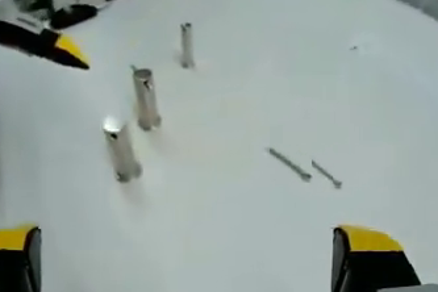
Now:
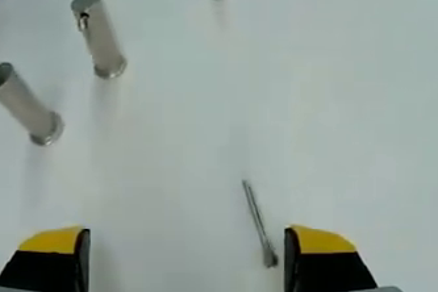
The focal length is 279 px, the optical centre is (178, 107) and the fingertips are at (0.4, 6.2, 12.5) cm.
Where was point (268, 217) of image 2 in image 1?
[296, 162]
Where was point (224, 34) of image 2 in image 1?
[210, 85]
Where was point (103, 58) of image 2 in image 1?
[151, 116]
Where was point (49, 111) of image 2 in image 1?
[129, 155]
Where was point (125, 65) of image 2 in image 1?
[161, 120]
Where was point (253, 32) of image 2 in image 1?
[224, 80]
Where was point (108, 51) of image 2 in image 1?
[154, 109]
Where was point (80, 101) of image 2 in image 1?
[143, 148]
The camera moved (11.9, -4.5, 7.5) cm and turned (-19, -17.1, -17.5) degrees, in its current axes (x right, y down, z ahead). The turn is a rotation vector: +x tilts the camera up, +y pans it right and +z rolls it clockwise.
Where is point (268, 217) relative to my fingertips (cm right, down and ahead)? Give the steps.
Same point in image 1: (296, 162)
Lens distortion: large, but it has little effect on this depth
Corrected for the turn = (296, 162) rotated by (19, 17.1, 17.5) degrees = (392, 123)
Parallax in x = 392 - 268 = 124 px
Pixels from centre = 392 - 178 = 214 px
Depth = (focal length · move right - pixels from centre · move ahead) / parallax = (279 · 11.9 - 214 · 7.5) / 124 = (3320.1 - 1605) / 124 = 1715.1 / 124 = 13.8 cm
Right of the camera ≈ 4.9 cm
Down from the camera ≈ 6.1 cm
From the fingertips = (right, down, depth) - fingertips = (4.9, 6.1, 13.8) - (0.4, 6.2, 12.5) = (4.5, -0.1, 1.3) cm
Would closing now pinch that exact spot? maybe
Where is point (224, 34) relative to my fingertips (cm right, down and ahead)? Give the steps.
Same point in image 1: (210, 85)
Lens distortion: small
Corrected for the turn = (210, 85) rotated by (19, 17.1, 17.5) degrees = (328, 7)
Parallax in x = 328 - 224 = 104 px
Pixels from centre = 328 - 178 = 150 px
Depth = (focal length · move right - pixels from centre · move ahead) / parallax = (279 · 11.9 - 150 · 7.5) / 104 = (3320.1 - 1125) / 104 = 2195.1 / 104 = 21.1 cm
Right of the camera ≈ 3.6 cm
Down from the camera ≈ -5.7 cm
From the fingertips = (right, down, depth) - fingertips = (3.6, -5.7, 21.1) - (0.4, 6.2, 12.5) = (3.2, -11.9, 8.6) cm
Would closing now pinch that exact spot? no
